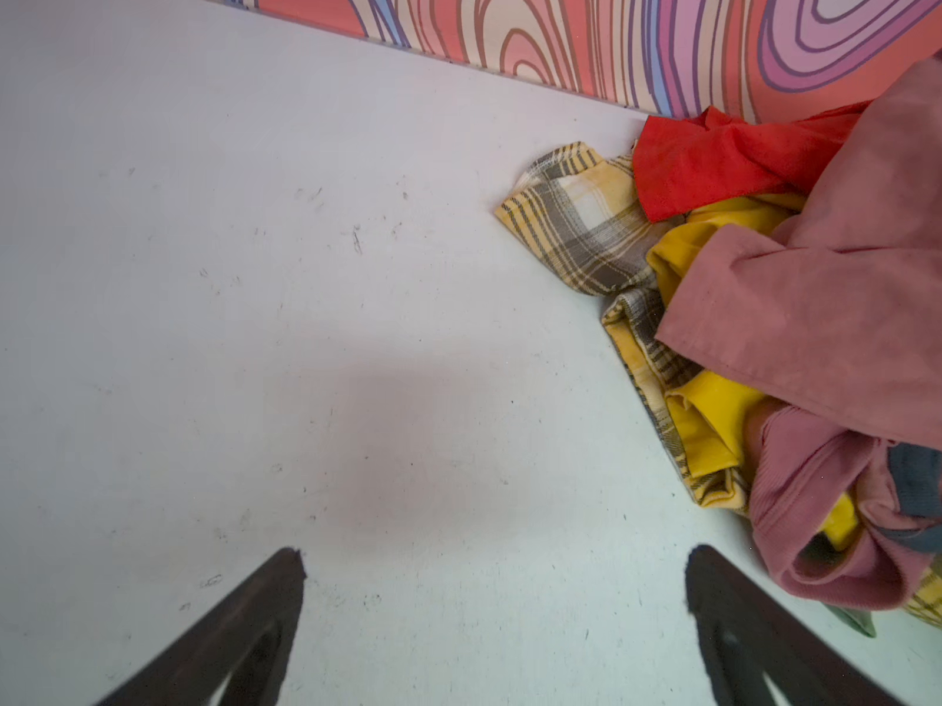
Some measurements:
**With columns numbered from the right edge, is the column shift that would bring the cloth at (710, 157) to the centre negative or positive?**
positive

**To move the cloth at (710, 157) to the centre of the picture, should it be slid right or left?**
left

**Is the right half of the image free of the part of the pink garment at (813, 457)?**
no

